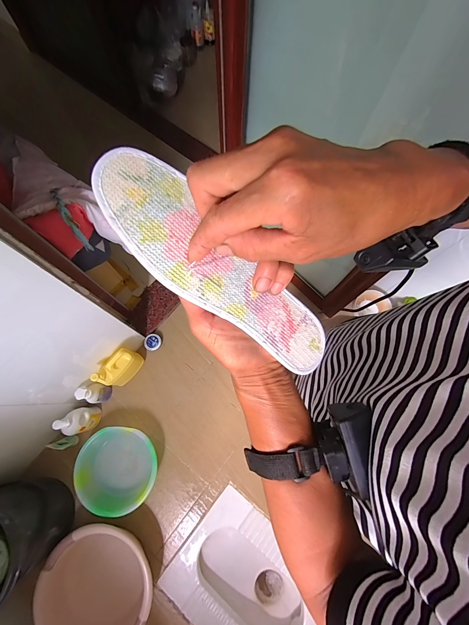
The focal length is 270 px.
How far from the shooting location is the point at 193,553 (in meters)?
1.039

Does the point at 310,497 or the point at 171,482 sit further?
the point at 171,482

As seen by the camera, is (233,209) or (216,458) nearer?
(233,209)

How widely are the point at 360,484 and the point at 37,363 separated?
1.069m

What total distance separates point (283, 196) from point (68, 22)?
79.16 inches

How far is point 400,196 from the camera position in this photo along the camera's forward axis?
14.3 cm

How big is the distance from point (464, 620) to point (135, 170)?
0.284 m

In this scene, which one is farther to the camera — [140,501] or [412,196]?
[140,501]

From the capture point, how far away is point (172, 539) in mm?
1034

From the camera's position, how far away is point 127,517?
1.015 m

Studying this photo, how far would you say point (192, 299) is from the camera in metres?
0.197

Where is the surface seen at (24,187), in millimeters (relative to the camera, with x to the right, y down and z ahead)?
(-611, -365, 794)

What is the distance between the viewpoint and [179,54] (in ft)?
5.969

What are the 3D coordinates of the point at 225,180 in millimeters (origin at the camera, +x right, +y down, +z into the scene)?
(-5, -72, 149)

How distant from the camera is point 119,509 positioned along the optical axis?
0.980m

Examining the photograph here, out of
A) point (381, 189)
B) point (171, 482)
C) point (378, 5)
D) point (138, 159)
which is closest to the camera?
point (381, 189)

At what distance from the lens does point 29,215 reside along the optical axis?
65.8 centimetres

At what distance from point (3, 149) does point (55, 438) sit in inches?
38.98

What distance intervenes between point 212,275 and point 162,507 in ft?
3.869

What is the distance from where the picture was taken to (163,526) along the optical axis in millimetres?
1038

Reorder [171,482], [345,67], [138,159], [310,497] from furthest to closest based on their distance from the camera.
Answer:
[171,482], [345,67], [310,497], [138,159]

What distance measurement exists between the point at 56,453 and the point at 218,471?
0.631 meters

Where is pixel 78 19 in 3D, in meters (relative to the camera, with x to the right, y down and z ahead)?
(-0.741, -1.392, 1.296)
